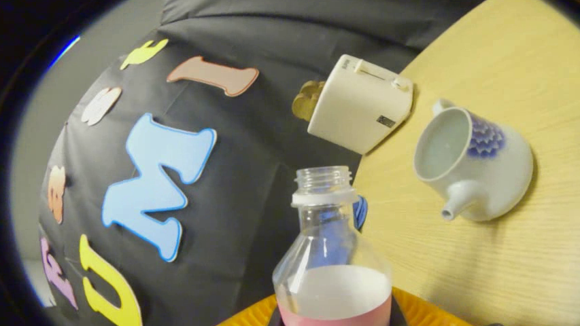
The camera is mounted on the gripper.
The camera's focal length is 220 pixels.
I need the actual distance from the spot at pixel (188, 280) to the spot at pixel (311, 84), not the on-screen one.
About 629mm.
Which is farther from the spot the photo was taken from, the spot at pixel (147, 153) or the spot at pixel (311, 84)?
The spot at pixel (147, 153).
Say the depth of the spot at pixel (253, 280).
About 472mm.
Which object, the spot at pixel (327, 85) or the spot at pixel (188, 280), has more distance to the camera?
The spot at pixel (188, 280).
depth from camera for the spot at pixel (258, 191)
About 543mm.
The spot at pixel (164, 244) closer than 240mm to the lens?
No.
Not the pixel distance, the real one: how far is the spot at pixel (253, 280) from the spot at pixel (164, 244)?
About 263mm.
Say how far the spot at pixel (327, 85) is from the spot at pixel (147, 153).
About 526mm.
